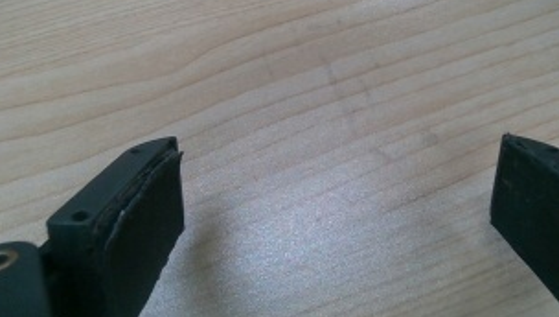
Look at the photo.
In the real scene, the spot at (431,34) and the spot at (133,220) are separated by 11.7 cm, point to point.
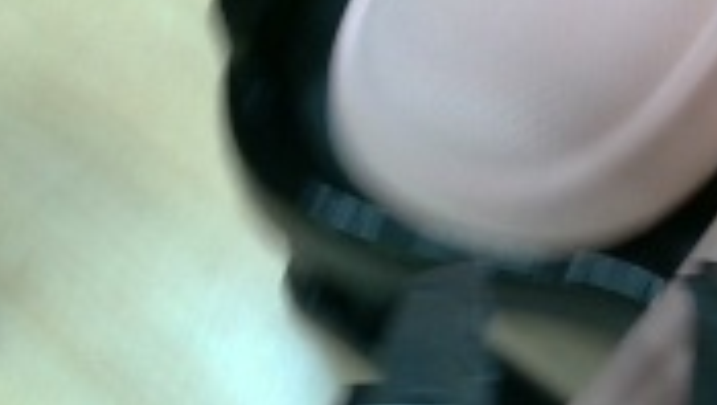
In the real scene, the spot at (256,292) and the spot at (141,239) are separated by 5.1 cm, point to point.
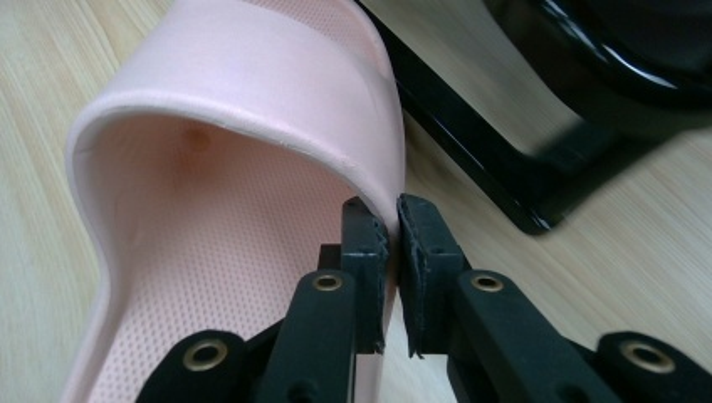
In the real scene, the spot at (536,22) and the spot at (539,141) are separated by 12.5 cm, point to point.
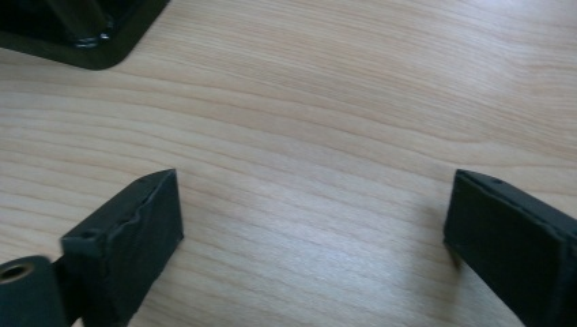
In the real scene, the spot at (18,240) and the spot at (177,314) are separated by 6.0 cm, point to point.
